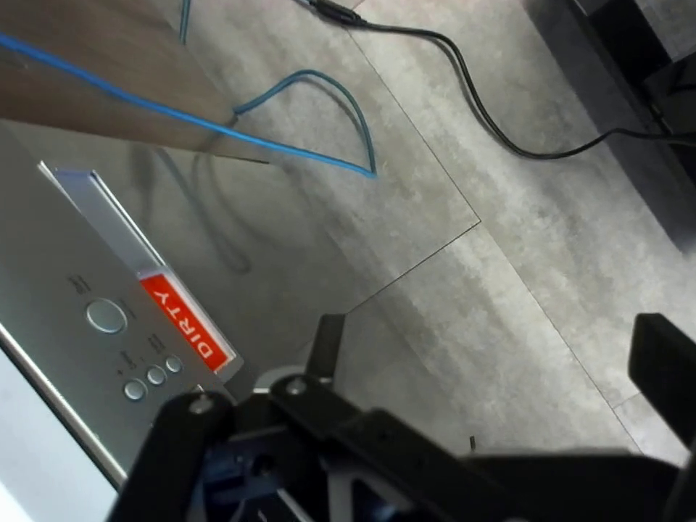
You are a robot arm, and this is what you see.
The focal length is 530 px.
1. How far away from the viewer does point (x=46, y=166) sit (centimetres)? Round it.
Approx. 34 centimeters.
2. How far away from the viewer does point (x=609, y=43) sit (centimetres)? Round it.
Approx. 81 centimeters.
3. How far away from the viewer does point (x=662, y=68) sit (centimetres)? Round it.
Approx. 80 centimeters.
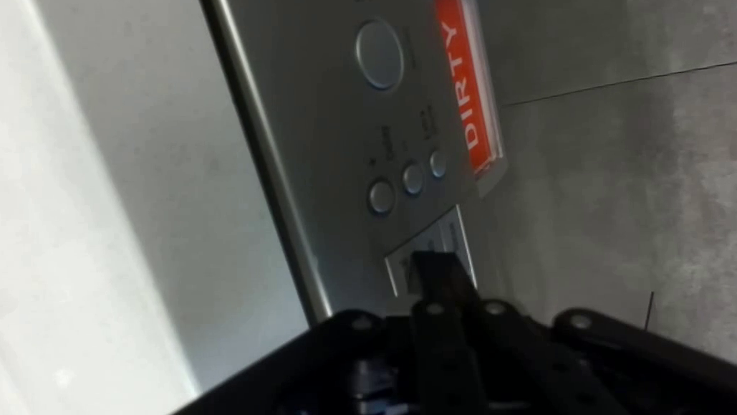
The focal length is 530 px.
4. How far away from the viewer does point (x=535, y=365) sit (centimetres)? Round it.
Approx. 10 centimeters.
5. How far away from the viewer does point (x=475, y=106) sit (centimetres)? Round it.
Approx. 24 centimeters.
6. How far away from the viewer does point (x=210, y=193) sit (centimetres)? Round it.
Approx. 12 centimeters.
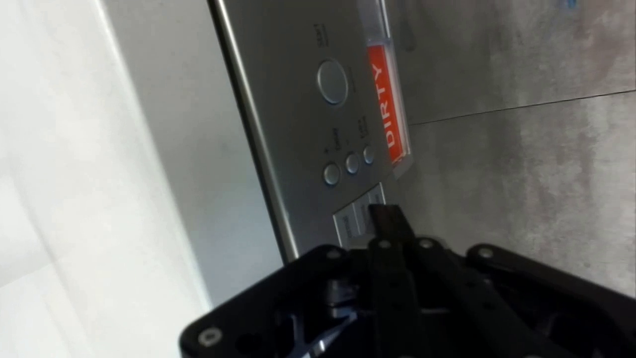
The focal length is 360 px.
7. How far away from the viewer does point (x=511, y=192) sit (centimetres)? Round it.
Approx. 86 centimeters.
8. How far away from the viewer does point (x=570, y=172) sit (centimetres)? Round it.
Approx. 80 centimeters.
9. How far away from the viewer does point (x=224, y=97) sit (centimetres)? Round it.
Approx. 13 centimeters.
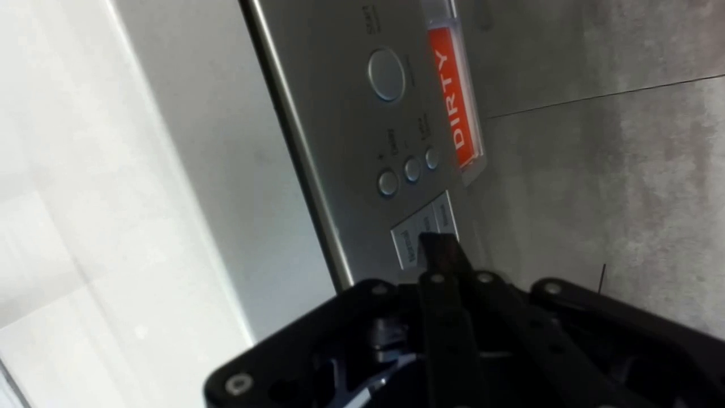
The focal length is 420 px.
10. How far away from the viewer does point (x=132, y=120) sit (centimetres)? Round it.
Approx. 11 centimeters.
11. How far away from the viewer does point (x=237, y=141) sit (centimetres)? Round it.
Approx. 12 centimeters.
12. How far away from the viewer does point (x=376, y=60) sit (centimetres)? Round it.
Approx. 17 centimeters.
